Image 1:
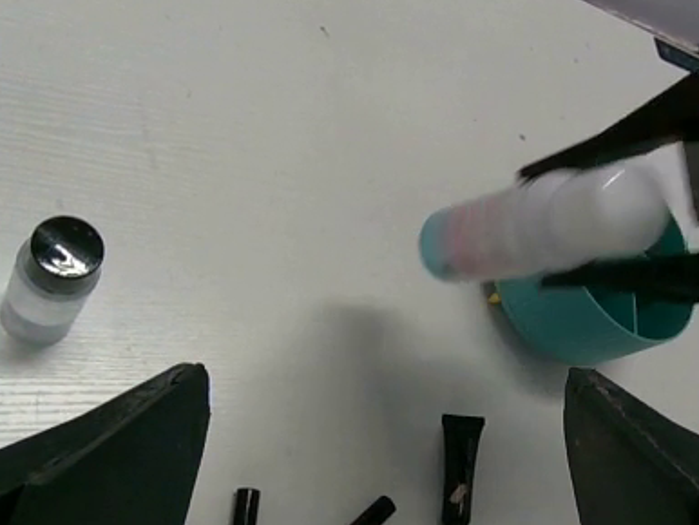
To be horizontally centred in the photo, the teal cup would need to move left.
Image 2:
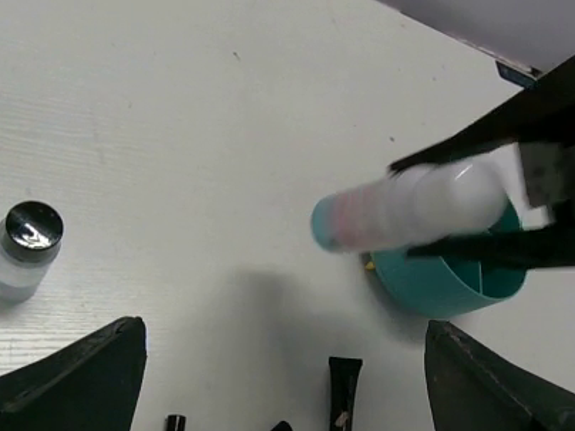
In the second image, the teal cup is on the right.
